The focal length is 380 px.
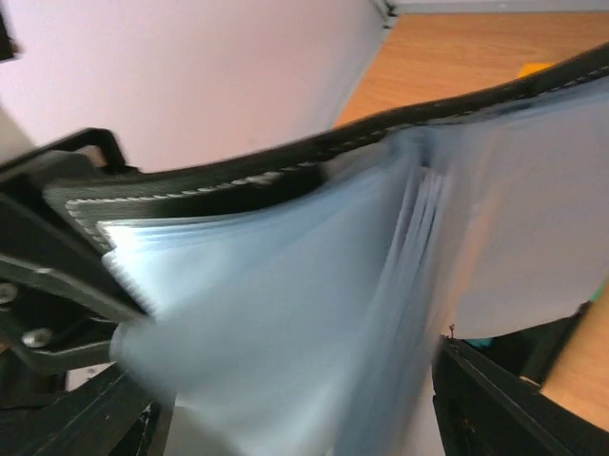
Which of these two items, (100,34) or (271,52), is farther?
(271,52)

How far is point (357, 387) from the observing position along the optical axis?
0.283 ft

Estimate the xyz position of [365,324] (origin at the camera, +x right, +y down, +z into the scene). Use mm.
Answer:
(14, 22, 82)

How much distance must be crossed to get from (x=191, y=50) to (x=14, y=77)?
263 millimetres

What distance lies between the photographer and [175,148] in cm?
69.4

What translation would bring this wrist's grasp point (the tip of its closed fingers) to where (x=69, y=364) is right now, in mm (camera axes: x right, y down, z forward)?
(-80, 14, 32)

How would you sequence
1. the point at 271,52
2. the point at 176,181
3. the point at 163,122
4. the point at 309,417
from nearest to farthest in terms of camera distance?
1. the point at 176,181
2. the point at 309,417
3. the point at 163,122
4. the point at 271,52

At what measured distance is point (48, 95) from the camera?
0.551 meters

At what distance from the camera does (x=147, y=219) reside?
69mm

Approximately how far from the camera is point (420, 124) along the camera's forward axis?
75 millimetres

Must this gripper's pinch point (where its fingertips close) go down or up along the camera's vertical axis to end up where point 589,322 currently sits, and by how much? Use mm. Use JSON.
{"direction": "down", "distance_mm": 74}

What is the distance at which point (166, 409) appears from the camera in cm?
8.8

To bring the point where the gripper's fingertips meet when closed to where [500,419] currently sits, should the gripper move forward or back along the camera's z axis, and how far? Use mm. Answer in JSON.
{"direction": "back", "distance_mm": 32}

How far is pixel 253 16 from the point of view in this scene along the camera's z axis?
0.677m

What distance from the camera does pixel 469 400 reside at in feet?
0.246

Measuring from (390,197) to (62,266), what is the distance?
0.086 m

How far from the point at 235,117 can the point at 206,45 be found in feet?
0.457

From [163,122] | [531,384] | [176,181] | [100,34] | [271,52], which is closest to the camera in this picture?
[176,181]

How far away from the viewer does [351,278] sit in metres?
0.079

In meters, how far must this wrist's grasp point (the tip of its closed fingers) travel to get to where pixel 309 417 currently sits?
0.015

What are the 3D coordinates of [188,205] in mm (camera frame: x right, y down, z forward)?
(-20, -4, 67)

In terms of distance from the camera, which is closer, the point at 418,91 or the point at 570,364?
the point at 570,364

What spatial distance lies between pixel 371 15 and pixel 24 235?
890 millimetres

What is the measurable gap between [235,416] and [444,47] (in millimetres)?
734

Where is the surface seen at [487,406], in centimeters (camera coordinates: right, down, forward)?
(3.4, 3.3, 6.8)

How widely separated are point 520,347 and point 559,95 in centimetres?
43.1

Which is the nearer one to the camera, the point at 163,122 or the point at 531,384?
the point at 531,384
